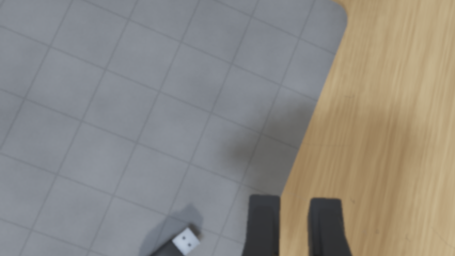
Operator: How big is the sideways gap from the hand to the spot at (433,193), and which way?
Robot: 100 mm to the right
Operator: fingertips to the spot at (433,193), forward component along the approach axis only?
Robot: 85 mm
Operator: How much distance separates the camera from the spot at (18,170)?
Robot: 230 mm
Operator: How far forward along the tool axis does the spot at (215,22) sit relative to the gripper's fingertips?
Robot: 147 mm
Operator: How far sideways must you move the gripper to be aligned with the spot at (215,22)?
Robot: 49 mm to the left
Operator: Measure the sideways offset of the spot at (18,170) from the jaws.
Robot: 157 mm to the left
